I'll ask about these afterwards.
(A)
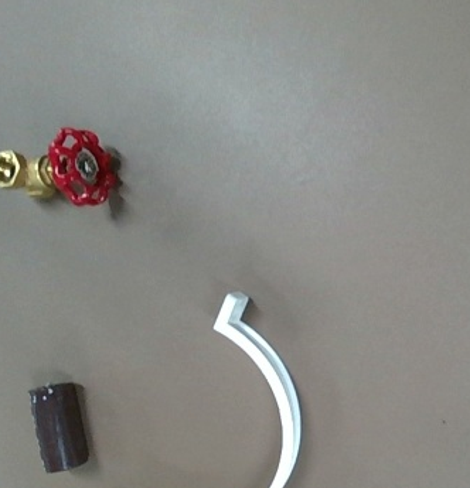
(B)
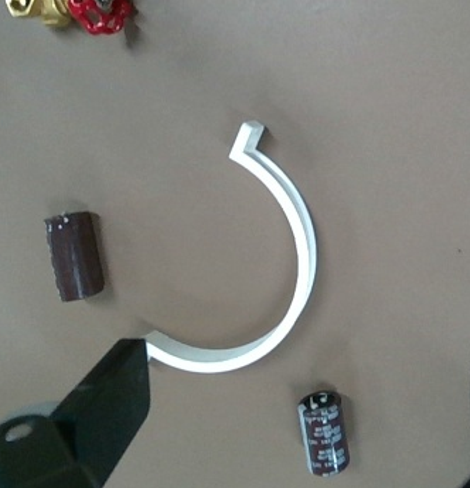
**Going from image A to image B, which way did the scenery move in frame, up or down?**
up

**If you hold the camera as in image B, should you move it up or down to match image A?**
up

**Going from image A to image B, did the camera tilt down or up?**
down

